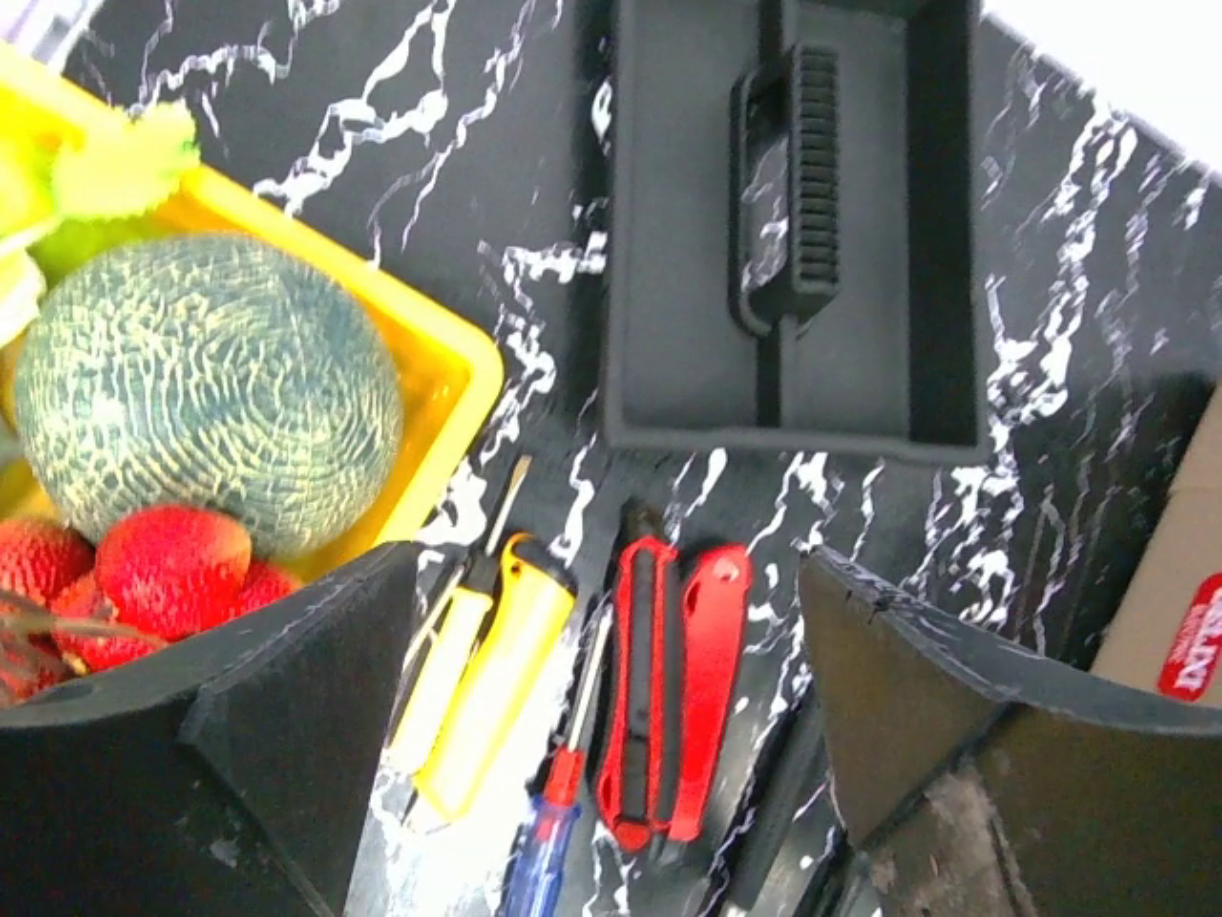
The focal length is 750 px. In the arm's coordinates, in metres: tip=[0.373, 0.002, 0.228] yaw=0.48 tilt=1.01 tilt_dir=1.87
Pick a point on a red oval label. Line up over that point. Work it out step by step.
Red oval label: pixel (1190, 658)
Going straight down, the gripper lands at: (487, 557)
Error right in the picture ≈ 0.356 m
Error up in the picture ≈ -0.049 m
Picture right, in the arm's axes = (cos(yaw), sin(yaw)) = (cos(0.48), sin(0.48)) = (0.887, 0.462)
Picture up, in the arm's axes = (-sin(yaw), cos(yaw)) = (-0.462, 0.887)
Move = error right × picture right + error up × picture up = 0.356 × (0.887, 0.462) + (-0.049) × (-0.462, 0.887) = (0.338, 0.121) m
Goal = tip + move = (0.373, 0.002) + (0.338, 0.121) = (0.711, 0.123) m
Distance to move = √(0.338² + 0.121²) = 0.359 m
Lined up before moving (within 0.02 m)? 0.359 ≥ 0.02, so no
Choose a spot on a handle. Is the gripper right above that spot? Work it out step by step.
Handle: pixel (422, 721)
Going straight down, the gripper lands at: (487, 557)
Error right in the picture ≈ -0.027 m
Error up in the picture ≈ -0.071 m
Picture right, in the arm's axes = (cos(yaw), sin(yaw)) = (cos(0.48), sin(0.48)) = (0.887, 0.462)
Picture up, in the arm's axes = (-sin(yaw), cos(yaw)) = (-0.462, 0.887)
Move = error right × picture right + error up × picture up = -0.027 × (0.887, 0.462) + (-0.071) × (-0.462, 0.887) = (0.009, -0.075) m
Goal = tip + move = (0.373, 0.002) + (0.009, -0.075) = (0.382, -0.073) m
Distance to move = √(0.009² + (-0.075)²) = 0.076 m
Lined up (within 0.02 m)? 0.076 ≥ 0.02, so no
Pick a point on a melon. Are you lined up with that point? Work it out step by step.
Melon: pixel (201, 371)
Going straight down, the gripper lands at: (487, 557)
Error right in the picture ≈ -0.098 m
Error up in the picture ≈ 0.053 m
Picture right, in the arm's axes = (cos(yaw), sin(yaw)) = (cos(0.48), sin(0.48)) = (0.887, 0.462)
Picture up, in the arm's axes = (-sin(yaw), cos(yaw)) = (-0.462, 0.887)
Move = error right × picture right + error up × picture up = -0.098 × (0.887, 0.462) + 0.053 × (-0.462, 0.887) = (-0.111, 0.002) m
Goal = tip + move = (0.373, 0.002) + (-0.111, 0.002) = (0.262, 0.004) m
Distance to move = √((-0.111)² + 0.002²) = 0.111 m
Lined up (within 0.02 m)? 0.111 ≥ 0.02, so no
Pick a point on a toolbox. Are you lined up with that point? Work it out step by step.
Toolbox: pixel (850, 352)
Going straight down, the gripper lands at: (487, 557)
Error right in the picture ≈ 0.196 m
Error up in the picture ≈ 0.114 m
Picture right, in the arm's axes = (cos(yaw), sin(yaw)) = (cos(0.48), sin(0.48)) = (0.887, 0.462)
Picture up, in the arm's axes = (-sin(yaw), cos(yaw)) = (-0.462, 0.887)
Move = error right × picture right + error up × picture up = 0.196 × (0.887, 0.462) + 0.114 × (-0.462, 0.887) = (0.121, 0.192) m
Goal = tip + move = (0.373, 0.002) + (0.121, 0.192) = (0.494, 0.194) m
Distance to move = √(0.121² + 0.192²) = 0.227 m
Lined up (within 0.02 m)? 0.227 ≥ 0.02, so no
